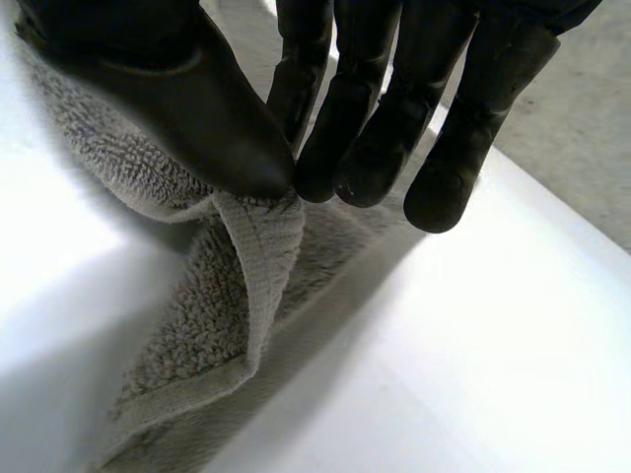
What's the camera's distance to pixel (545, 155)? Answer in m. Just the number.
0.574
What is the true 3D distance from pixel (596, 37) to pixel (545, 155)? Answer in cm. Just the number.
15.8
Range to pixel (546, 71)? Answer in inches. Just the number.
21.5
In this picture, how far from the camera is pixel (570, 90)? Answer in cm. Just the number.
53.6
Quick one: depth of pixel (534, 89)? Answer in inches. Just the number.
22.0
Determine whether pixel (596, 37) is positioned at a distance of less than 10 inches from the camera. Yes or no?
No.
